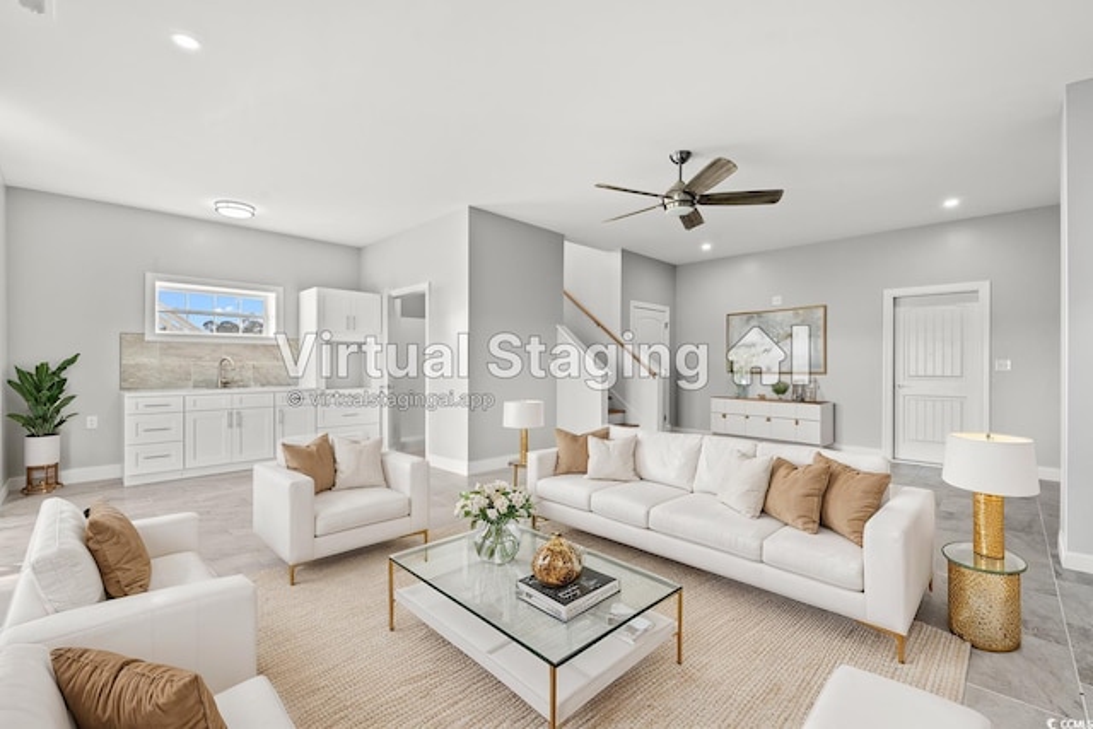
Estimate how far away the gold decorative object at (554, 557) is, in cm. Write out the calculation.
Endpoints: (557, 533), (557, 587)
Physical size ≈ 22.2 cm
Apparent size = 587 - 533 = 54 px
Focal length ≈ 510 px
Distance = focal length × physical size / apparent size = 510 × 22.2 / 54 = 209.7 cm
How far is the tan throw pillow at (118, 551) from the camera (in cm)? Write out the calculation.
Endpoints: (98, 502), (135, 594)
Physical size ≈ 34.3 cm
Apparent size = √((135 - 98)² + (594 - 502)²) = 99 px
Distance = focal length × physical size / apparent size = 510 × 34.3 / 99 = 176.7 cm
